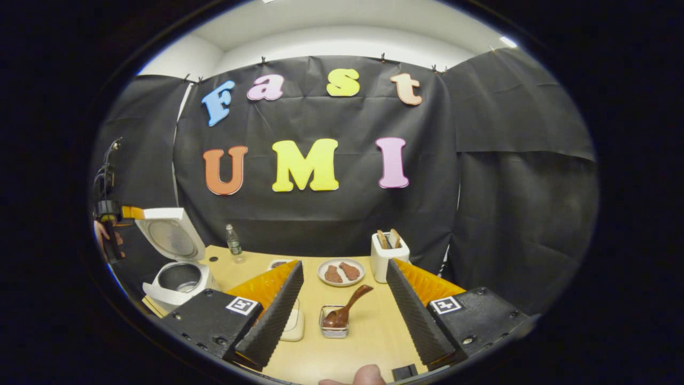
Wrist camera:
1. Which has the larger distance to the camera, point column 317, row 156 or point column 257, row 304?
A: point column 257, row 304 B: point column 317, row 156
B
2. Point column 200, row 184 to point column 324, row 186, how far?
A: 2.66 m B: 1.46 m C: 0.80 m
C
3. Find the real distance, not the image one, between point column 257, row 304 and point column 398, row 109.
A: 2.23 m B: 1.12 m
B
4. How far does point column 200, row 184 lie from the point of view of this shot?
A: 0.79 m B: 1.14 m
A
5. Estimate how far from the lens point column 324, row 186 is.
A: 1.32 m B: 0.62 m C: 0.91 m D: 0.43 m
C
